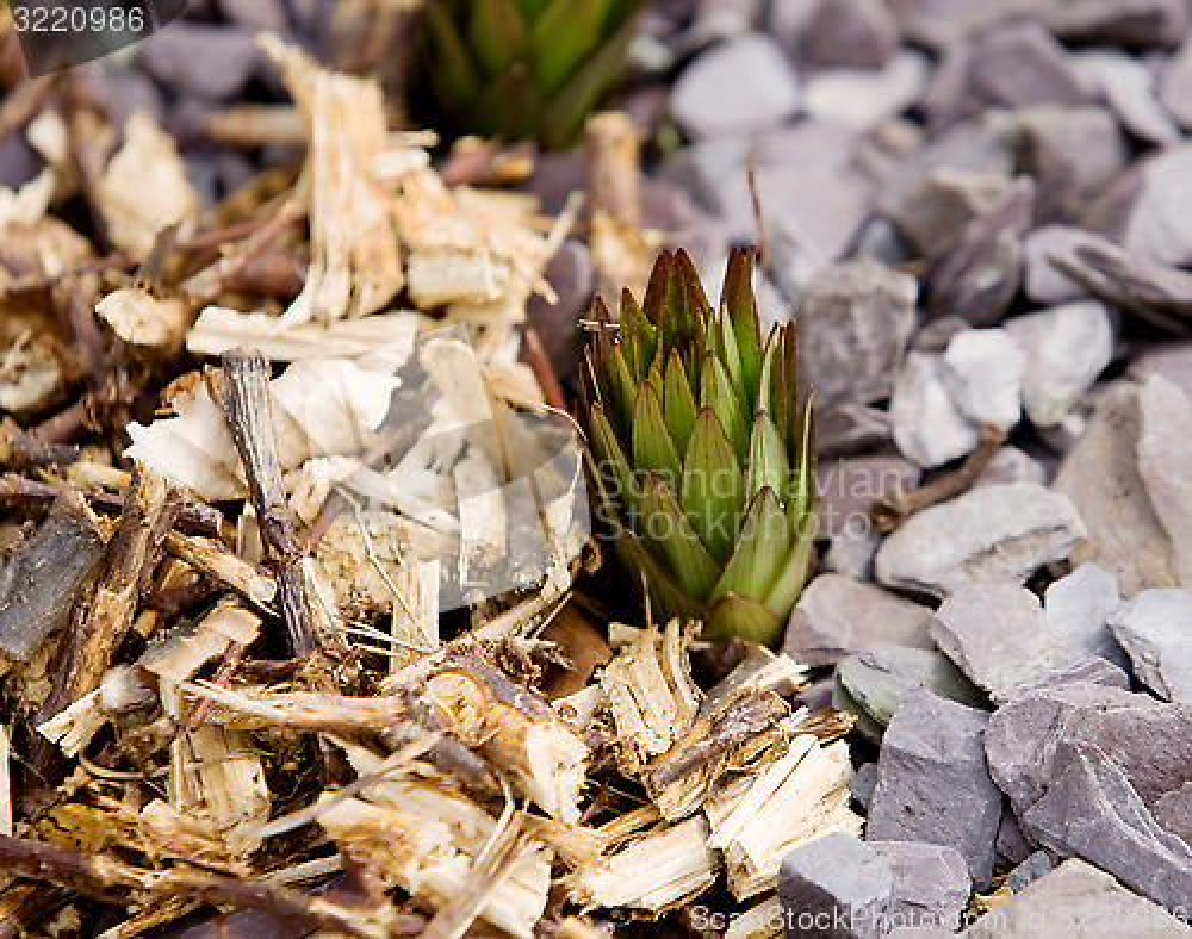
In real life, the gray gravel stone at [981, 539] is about 1.4 in long.
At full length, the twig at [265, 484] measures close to 2.0 in.
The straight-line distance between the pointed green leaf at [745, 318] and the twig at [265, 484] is 3.2 in.
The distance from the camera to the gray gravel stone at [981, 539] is 11.5 in.
